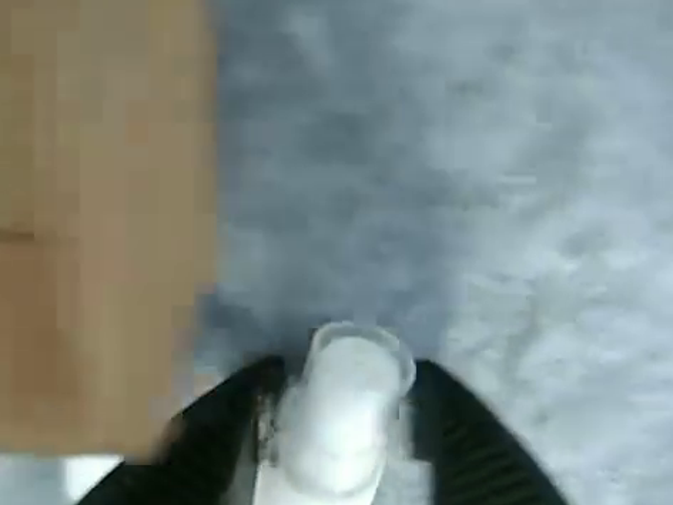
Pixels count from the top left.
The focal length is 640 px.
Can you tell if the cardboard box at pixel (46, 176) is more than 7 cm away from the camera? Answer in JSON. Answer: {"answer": true}
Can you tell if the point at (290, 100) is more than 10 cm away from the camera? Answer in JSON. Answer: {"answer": false}
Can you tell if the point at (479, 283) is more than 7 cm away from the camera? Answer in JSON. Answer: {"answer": true}
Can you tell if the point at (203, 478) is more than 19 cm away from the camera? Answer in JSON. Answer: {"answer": false}
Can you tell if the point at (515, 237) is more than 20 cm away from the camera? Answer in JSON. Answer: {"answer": false}
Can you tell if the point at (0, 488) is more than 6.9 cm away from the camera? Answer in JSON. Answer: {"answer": true}
